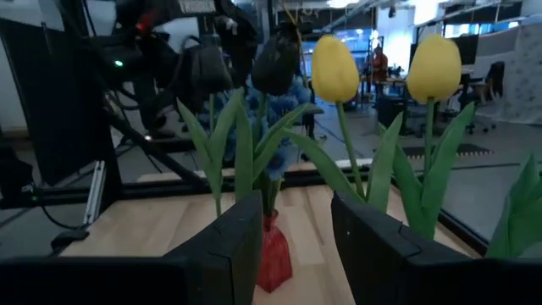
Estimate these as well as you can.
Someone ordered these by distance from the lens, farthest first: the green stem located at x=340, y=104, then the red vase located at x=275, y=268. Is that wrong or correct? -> Wrong
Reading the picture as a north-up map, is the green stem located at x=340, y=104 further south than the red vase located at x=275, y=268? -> No
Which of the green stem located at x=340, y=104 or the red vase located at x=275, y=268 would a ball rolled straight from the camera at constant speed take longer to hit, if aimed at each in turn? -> The red vase
